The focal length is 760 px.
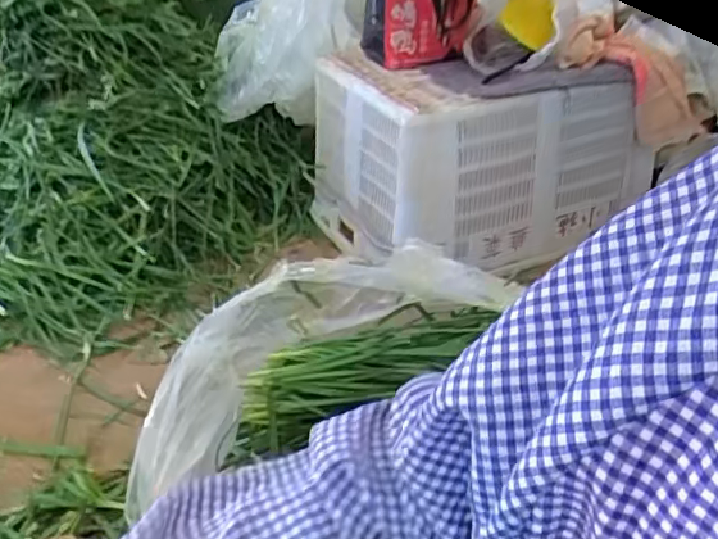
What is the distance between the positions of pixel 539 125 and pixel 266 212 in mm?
673

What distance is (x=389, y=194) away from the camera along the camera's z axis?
1360mm

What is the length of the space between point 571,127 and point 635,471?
1222 mm

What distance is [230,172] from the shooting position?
1.656 meters

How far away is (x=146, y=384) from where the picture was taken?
1309 mm

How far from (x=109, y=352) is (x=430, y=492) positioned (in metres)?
1.113

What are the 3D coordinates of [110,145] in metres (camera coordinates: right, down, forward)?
(-0.514, -0.256, 1.574)

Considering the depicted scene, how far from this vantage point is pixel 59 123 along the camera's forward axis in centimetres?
159.5

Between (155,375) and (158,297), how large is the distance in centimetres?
18.5

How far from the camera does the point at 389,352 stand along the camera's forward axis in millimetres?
897

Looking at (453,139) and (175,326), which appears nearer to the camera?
(453,139)

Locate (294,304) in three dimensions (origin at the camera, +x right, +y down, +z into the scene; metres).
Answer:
(-0.086, 0.047, 1.015)

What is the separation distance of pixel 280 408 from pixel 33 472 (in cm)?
44.5

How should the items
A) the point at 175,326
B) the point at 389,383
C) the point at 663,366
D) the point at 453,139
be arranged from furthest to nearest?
the point at 175,326, the point at 453,139, the point at 389,383, the point at 663,366

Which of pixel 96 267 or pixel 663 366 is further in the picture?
pixel 96 267

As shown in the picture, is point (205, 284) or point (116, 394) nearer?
point (116, 394)

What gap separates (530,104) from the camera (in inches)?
50.84

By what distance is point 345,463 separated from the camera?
1.200ft

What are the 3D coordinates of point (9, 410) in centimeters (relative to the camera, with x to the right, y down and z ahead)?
(-55.4, 22.3, 120.6)

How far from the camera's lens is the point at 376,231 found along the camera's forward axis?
1.424m

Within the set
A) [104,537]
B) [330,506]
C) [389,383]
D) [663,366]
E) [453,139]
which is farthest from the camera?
[453,139]

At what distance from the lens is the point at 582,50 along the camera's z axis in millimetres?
1365

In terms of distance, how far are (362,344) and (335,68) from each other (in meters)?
0.673
